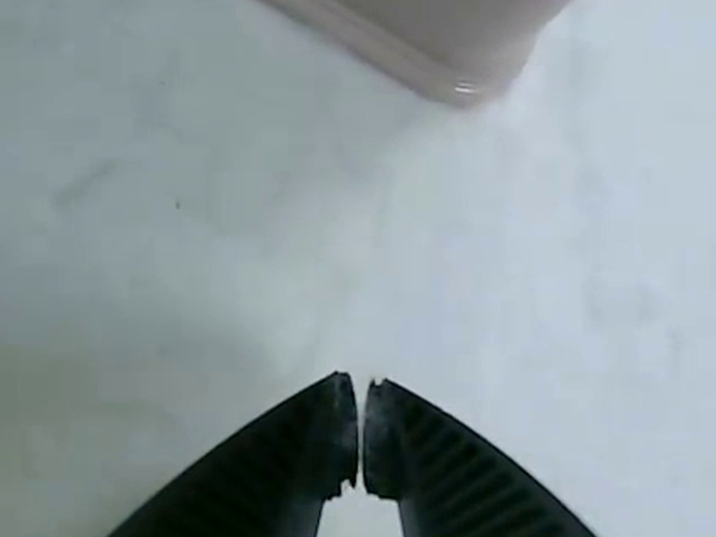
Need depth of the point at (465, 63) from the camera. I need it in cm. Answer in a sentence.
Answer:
Seen from the camera, the point at (465, 63) lies at a depth of 18.3 cm.
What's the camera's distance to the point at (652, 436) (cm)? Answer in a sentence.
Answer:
In this image, the depth of the point at (652, 436) is roughly 17.5 cm.
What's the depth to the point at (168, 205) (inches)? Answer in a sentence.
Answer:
The point at (168, 205) sits 6.3 in from the camera.
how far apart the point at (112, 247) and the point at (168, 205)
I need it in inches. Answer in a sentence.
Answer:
The vector from the point at (112, 247) to the point at (168, 205) has a length of 0.5 in.
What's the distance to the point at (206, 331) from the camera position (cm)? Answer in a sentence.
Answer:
The point at (206, 331) has a depth from the camera of 15.7 cm.
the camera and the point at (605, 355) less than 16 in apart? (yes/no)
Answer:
yes
